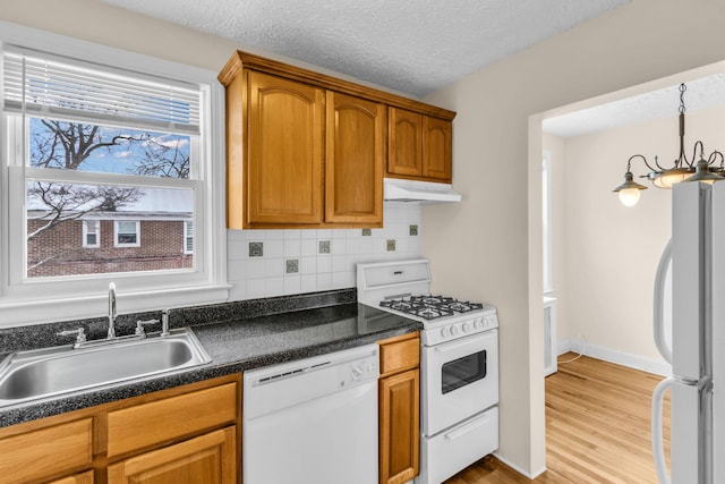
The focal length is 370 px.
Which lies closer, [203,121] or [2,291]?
[2,291]

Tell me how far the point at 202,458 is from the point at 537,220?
1988mm

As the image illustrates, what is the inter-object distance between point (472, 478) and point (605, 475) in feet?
2.40

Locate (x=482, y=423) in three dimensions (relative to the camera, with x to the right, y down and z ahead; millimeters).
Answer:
(697, 1057, 2135)

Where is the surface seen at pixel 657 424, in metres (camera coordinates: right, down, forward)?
(0.80, 0.49, 0.99)

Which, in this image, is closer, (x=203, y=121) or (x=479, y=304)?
(x=203, y=121)

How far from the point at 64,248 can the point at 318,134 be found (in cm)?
130

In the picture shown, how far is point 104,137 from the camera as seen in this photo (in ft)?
5.72

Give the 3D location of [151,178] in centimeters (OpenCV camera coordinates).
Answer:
(-106, -32, 183)

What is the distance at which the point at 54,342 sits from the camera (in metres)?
1.56

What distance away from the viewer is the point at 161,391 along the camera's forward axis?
4.11 ft

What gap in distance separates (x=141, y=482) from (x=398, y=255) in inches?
74.9

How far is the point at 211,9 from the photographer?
1.69 meters

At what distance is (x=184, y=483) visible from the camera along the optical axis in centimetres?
130

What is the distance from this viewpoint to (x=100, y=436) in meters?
1.17

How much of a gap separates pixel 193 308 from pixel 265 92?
3.71 feet

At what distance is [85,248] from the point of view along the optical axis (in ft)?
5.63

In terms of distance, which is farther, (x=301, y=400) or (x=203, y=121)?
(x=203, y=121)

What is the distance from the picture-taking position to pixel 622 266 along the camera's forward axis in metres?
3.60

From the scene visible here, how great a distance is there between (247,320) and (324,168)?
3.04ft

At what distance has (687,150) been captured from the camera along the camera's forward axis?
312 centimetres

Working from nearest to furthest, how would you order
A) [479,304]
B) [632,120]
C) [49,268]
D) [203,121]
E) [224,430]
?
[224,430], [49,268], [203,121], [479,304], [632,120]

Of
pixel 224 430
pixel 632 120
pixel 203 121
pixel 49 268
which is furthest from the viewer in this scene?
pixel 632 120
